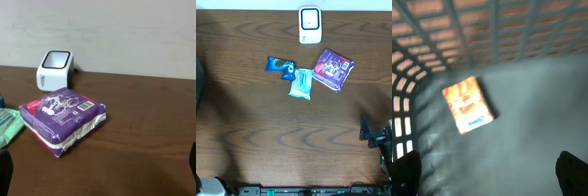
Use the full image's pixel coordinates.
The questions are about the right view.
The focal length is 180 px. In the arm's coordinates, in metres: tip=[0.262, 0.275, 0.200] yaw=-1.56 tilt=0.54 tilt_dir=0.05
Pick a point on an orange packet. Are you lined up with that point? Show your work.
Orange packet: pixel (469, 104)
Going straight down, the gripper lands at: (490, 129)
Error right in the picture ≈ -0.031 m
Error up in the picture ≈ 0.037 m
Picture right, in the arm's axes = (cos(yaw), sin(yaw)) = (cos(-1.56), sin(-1.56)) = (0.011, -1.000)
Picture up, in the arm's axes = (-sin(yaw), cos(yaw)) = (1.000, 0.011)
Move = error right · picture right + error up · picture up = -0.031 · (0.011, -1.000) + 0.037 · (1.000, 0.011) = (0.037, 0.031) m
Goal = tip + move = (0.262, 0.275) + (0.037, 0.031) = (0.299, 0.306) m
Length of the move = √(0.037² + 0.031²) = 0.048 m
Lined up (within 0.02 m)? 0.048 ≥ 0.02, so no
